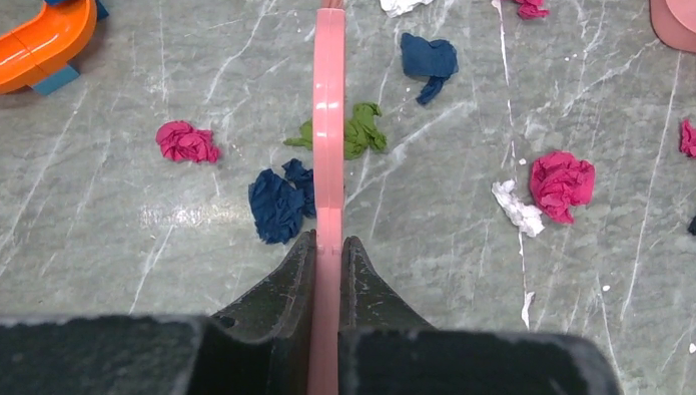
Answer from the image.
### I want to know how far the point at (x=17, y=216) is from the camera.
That's 32.9 cm.

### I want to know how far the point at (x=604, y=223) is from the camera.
That's 41.2 cm.

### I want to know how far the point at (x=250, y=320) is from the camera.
That's 7.8 cm.

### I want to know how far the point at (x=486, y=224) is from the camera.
That's 39.2 cm.

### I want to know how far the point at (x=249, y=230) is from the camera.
That's 35.7 cm.

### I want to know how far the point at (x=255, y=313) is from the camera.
That's 8.2 cm.

